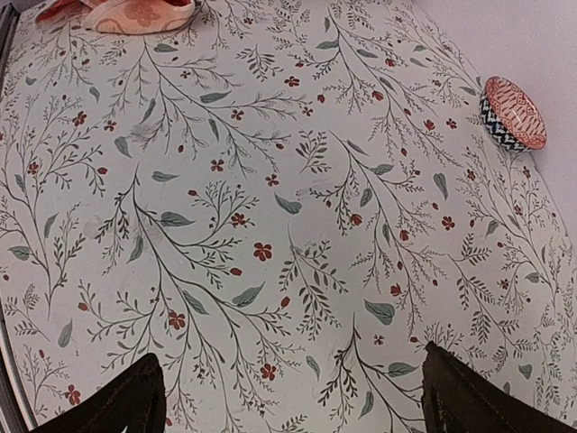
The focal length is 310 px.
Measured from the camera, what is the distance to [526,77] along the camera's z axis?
0.326 metres

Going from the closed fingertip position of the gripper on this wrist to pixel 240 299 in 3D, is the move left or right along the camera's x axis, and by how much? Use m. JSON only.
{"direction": "left", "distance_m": 0.043}

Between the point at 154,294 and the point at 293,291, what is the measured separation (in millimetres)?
121

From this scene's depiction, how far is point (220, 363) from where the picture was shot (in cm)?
23.1

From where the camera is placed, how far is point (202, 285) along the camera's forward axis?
24.9cm

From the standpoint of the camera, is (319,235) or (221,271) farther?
(319,235)

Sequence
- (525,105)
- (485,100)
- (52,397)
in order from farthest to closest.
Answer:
(525,105), (485,100), (52,397)

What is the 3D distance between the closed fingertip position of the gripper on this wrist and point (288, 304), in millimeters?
164

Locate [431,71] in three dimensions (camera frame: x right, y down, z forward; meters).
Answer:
(0.206, -0.206, 0.381)

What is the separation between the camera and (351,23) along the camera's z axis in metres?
0.388

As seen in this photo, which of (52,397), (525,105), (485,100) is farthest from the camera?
(525,105)

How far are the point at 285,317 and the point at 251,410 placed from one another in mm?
88

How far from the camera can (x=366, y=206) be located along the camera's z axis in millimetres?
295

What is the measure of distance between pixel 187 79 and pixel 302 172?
172mm

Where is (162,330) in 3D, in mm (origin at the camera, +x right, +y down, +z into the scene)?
(-107, 98, 232)

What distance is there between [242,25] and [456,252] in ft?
1.261

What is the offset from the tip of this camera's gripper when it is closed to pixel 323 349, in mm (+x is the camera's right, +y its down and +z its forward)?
(28, 64, 153)

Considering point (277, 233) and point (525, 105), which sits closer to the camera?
point (277, 233)

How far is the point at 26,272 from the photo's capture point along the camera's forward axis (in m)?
0.221

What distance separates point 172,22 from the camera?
0.320m

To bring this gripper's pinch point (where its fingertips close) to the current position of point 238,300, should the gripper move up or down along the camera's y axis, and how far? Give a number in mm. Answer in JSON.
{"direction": "down", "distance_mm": 21}

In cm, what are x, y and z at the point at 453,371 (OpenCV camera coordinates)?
(4.8, 4.6, 7.3)

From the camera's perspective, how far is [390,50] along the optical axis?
0.380 m

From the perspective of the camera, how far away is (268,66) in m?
0.335

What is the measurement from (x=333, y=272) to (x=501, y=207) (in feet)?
0.797

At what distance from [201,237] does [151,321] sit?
3.41 inches

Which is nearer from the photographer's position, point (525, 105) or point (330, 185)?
point (330, 185)
